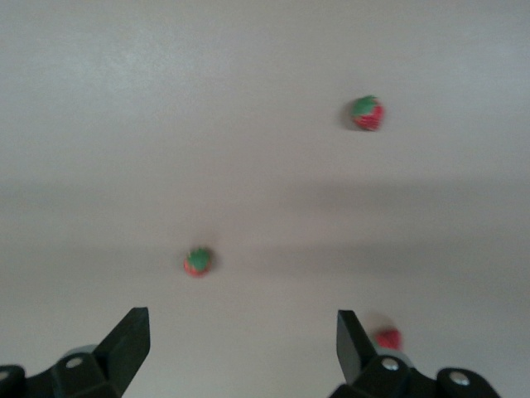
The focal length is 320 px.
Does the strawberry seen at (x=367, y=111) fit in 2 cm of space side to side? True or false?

false

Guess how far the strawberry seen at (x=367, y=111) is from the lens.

0.316 m

